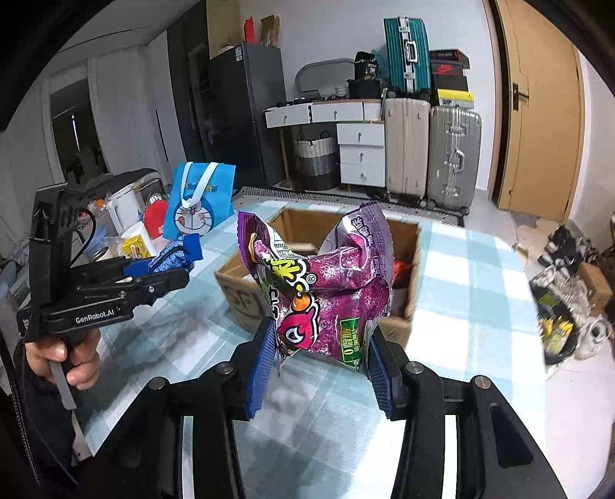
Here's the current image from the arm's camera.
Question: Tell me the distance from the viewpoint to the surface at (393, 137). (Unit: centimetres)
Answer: 164.9 centimetres

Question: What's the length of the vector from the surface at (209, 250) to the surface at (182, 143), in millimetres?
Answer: 3095 millimetres

